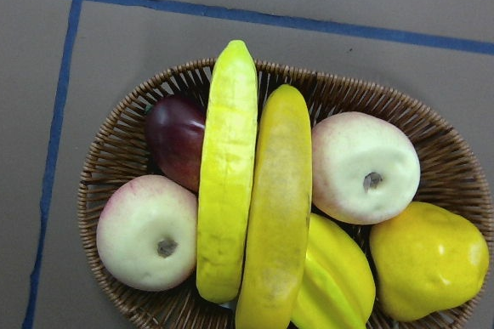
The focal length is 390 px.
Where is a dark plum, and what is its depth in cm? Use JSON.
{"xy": [178, 138], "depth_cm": 28.1}
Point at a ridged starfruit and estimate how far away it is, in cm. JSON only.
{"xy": [337, 279], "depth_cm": 26.5}
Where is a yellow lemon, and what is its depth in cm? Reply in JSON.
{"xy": [426, 262], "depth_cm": 25.3}
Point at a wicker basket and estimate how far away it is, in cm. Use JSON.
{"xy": [121, 151], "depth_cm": 32.1}
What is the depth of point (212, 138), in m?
0.249
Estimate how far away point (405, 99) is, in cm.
28.7
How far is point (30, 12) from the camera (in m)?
0.350
